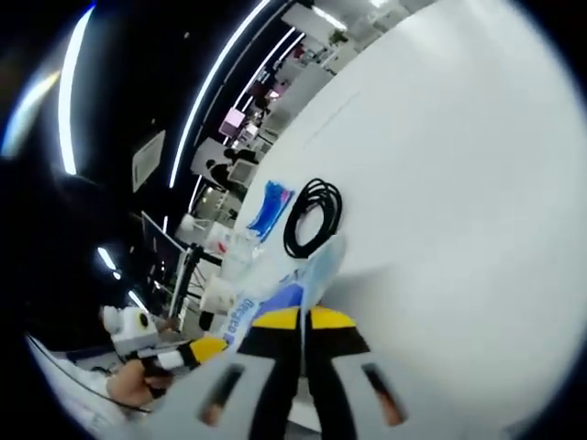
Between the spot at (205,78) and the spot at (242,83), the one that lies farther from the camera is the spot at (242,83).
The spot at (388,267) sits 14 cm from the camera.
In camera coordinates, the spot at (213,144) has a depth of 486 cm.
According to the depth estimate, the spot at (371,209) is 18 cm from the camera.
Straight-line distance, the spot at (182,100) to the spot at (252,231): 403 cm.
